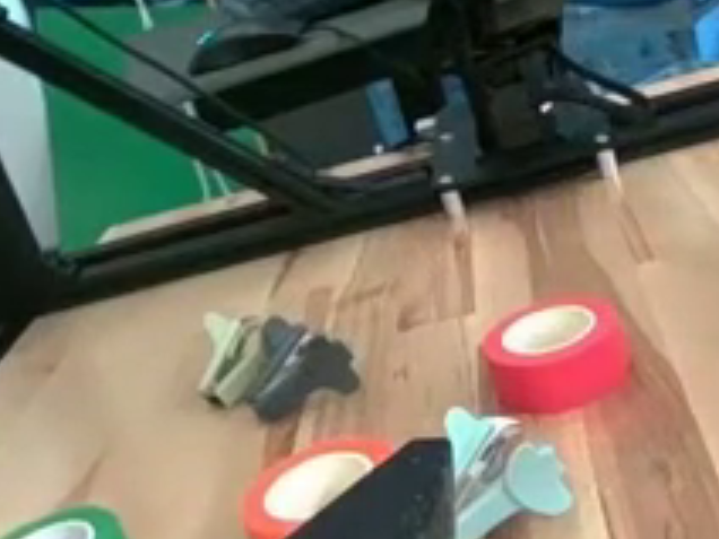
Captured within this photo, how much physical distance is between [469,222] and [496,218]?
0.064 feet

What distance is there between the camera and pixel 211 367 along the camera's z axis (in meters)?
0.595

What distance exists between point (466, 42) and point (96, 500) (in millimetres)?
371

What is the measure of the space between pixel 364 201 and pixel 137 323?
0.174 m

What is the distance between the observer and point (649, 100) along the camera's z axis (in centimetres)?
79.1

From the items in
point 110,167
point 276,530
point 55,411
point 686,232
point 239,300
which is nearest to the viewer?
point 276,530

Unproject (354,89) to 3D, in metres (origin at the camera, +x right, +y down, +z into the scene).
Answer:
(-0.001, -0.196, 1.209)

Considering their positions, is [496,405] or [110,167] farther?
[110,167]

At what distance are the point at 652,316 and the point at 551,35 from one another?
0.289 metres

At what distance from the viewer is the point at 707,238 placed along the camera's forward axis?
0.580 meters

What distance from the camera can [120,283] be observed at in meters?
0.813

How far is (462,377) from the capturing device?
52.5cm

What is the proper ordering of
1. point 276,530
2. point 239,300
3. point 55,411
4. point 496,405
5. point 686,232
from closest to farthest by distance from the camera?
point 276,530
point 496,405
point 686,232
point 55,411
point 239,300

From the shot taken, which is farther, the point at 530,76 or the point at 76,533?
the point at 530,76

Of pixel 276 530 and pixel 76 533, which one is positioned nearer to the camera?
pixel 276 530

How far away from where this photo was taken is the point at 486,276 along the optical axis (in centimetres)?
63.2

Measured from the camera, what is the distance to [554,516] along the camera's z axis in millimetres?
398

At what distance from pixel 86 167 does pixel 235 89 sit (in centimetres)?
243.3

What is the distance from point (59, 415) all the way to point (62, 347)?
0.360 feet

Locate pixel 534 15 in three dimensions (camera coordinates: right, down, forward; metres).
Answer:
(0.115, -0.165, 0.703)

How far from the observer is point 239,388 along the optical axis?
0.573m

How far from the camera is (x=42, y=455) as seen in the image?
1.949 ft

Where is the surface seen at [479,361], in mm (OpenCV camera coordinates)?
(61, 45, 535)
